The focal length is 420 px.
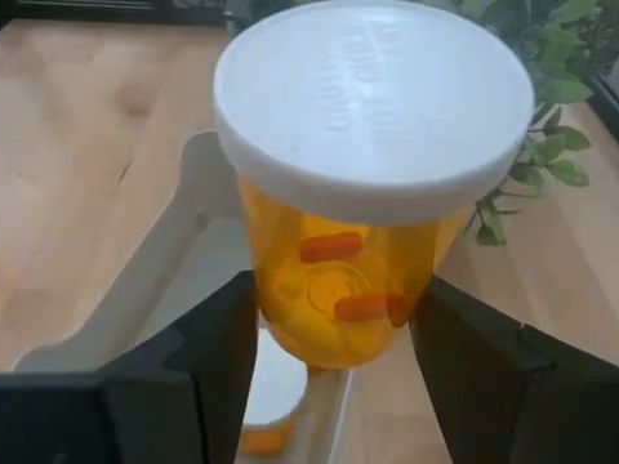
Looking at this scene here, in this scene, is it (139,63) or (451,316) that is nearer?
(451,316)

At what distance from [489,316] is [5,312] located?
311 millimetres

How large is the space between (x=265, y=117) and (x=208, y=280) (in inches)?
10.15

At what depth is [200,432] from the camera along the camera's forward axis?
67 mm

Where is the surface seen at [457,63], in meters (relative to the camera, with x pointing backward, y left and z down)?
(-0.066, -0.023, -0.026)

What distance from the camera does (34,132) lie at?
402 mm

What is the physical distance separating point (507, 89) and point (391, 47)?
0.019 metres

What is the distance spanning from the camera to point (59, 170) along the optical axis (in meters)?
0.368

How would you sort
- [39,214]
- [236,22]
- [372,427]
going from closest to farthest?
[372,427], [39,214], [236,22]

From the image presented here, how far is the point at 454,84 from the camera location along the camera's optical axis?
0.063 m

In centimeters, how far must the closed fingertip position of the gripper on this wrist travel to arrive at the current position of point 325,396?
16.1

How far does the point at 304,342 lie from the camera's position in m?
0.093

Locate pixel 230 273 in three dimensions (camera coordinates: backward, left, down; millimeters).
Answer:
(-307, 58, 31)

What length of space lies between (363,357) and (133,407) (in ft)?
0.205

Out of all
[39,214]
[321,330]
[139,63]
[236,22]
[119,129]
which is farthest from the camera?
[236,22]

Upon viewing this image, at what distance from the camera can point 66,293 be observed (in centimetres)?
28.8

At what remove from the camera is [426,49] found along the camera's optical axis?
0.224 feet

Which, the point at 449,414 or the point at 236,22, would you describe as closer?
the point at 449,414

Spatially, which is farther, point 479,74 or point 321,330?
point 321,330

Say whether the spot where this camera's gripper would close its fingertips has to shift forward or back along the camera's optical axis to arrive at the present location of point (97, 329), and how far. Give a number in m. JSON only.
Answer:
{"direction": "forward", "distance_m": 0.121}

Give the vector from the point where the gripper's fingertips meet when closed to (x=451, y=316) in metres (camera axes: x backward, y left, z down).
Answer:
(0.026, -0.022, -0.002)

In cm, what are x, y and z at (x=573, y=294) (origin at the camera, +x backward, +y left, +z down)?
(-32.1, -19.6, 4.7)

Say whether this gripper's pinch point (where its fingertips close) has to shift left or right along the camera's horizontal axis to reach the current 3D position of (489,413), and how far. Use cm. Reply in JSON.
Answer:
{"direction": "right", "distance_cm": 2.4}

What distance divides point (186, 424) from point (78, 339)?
0.619 ft

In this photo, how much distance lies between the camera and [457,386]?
8.1cm

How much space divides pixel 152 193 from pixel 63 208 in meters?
0.072

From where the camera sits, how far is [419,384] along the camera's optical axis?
26.7 cm
